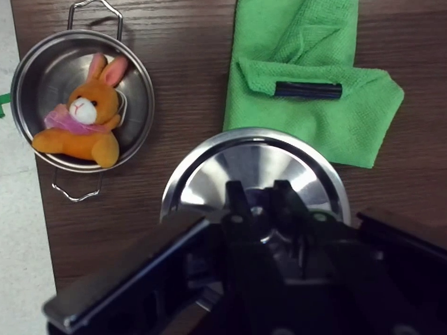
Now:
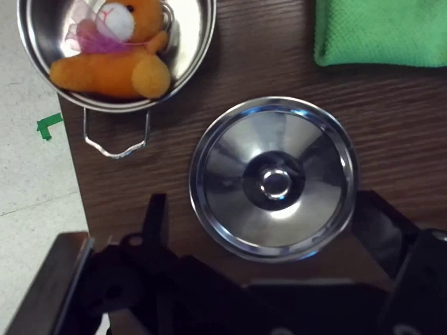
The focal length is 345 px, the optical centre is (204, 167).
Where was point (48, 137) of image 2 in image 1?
[1, 115]
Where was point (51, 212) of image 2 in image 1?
[0, 188]
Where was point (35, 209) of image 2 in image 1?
out of view
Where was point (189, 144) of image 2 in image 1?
[130, 189]
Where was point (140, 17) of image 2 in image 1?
[101, 110]
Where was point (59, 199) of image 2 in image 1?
[8, 176]
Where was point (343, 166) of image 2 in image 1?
hidden
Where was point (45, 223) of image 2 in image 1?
out of view
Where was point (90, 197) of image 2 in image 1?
[52, 220]
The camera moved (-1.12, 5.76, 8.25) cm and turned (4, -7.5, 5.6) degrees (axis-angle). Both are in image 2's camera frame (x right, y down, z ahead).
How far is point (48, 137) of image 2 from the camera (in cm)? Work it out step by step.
Match in image 1: (1, 115)
Lens distortion: small
Without the rotation = (1, 115) rotated by (-4, 7.5, -5.6) degrees = (56, 158)
Shift in y = 158 - 137 = 21 px
Pixels from centre = 158 - 167 = -9 px
Depth = (focal length * move down - pixels from centre * move ahead) / shift = (345 * 5.76 - (-9) * 8.25) / 21 = (1987.2 - (-74.25)) / 21 = 2061.45 / 21 = 98.2 cm
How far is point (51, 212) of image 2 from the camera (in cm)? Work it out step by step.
Match in image 1: (0, 188)
Lens distortion: small
Without the rotation = (0, 188) rotated by (-4, 7.5, -5.6) degrees = (59, 227)
Shift in y = 227 - 212 = 15 px
Pixels from centre = 227 - 167 = 60 px
Depth = (focal length * move down - pixels from centre * move ahead) / shift = (345 * 5.76 - 60 * 8.25) / 15 = (1987.2 - 495) / 15 = 1492.2 / 15 = 99.5 cm
